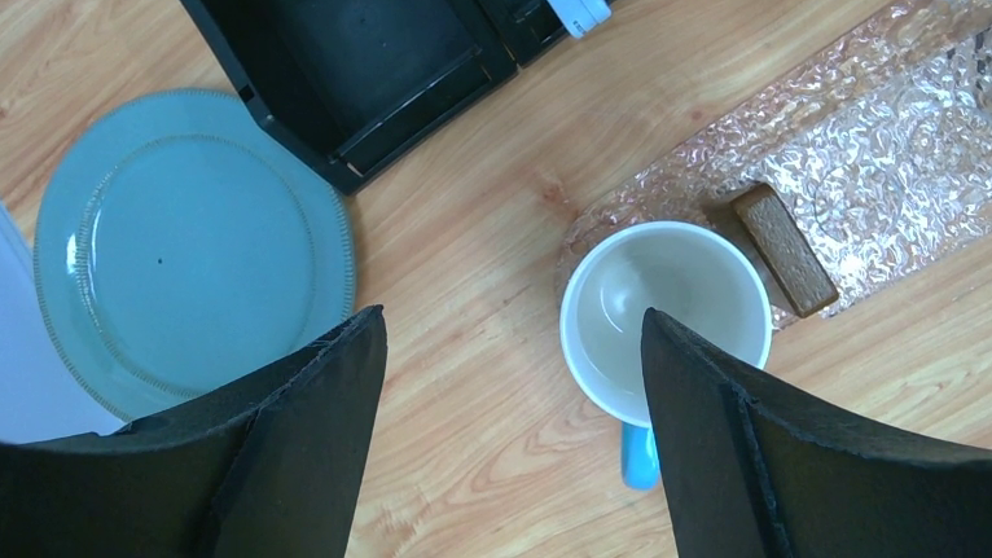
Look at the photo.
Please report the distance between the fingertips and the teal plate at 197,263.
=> Close to 296mm.
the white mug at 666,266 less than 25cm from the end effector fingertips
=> Yes
